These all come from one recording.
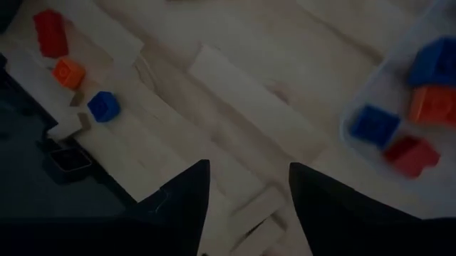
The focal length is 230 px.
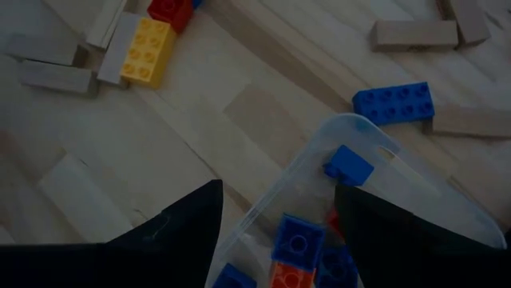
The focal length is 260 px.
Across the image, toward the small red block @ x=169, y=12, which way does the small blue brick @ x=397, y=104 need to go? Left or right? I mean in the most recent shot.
Left.
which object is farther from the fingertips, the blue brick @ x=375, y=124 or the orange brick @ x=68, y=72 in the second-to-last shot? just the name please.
The orange brick.
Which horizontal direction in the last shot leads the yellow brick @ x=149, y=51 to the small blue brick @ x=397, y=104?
Right.
